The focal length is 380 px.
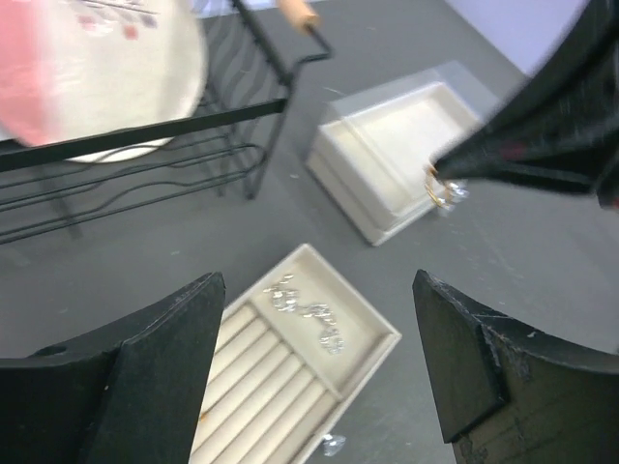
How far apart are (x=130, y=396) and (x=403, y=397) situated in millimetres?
341

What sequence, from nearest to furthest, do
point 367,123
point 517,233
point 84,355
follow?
point 84,355 → point 367,123 → point 517,233

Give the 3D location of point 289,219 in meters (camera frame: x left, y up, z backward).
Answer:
(0.028, 0.014, -0.430)

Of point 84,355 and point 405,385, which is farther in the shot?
point 405,385

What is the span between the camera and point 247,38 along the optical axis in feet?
1.853

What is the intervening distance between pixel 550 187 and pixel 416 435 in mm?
264

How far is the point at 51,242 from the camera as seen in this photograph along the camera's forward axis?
0.345 meters

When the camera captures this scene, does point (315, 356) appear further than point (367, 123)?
No

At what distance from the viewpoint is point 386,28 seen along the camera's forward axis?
0.691 m

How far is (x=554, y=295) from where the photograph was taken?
48.7 cm

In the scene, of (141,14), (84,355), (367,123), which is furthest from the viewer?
(367,123)

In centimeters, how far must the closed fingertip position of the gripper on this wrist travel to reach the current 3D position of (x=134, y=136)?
17.2

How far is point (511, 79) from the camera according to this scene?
28.73 inches

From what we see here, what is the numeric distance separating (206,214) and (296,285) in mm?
123

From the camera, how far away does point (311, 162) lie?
459mm

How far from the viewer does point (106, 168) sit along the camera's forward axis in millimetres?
394

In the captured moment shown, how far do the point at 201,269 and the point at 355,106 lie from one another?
9.47 inches

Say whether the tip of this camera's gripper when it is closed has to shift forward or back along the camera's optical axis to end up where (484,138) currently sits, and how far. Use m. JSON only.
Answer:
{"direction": "forward", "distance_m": 0.044}

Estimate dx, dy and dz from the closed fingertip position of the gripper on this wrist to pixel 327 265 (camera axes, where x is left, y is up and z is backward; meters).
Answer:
(-0.012, -0.014, -0.234)

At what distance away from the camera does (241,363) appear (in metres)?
0.327

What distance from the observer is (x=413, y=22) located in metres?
0.730

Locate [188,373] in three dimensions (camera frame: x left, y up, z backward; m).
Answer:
(0.037, -0.041, -0.110)

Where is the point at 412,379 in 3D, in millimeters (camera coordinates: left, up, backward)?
(-99, -148, -378)

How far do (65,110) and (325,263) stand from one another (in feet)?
0.962

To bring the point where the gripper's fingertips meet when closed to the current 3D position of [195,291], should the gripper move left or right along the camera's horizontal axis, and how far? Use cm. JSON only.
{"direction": "left", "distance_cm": 3.9}

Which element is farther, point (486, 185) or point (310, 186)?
point (486, 185)

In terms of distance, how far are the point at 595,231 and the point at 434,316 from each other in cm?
60.1
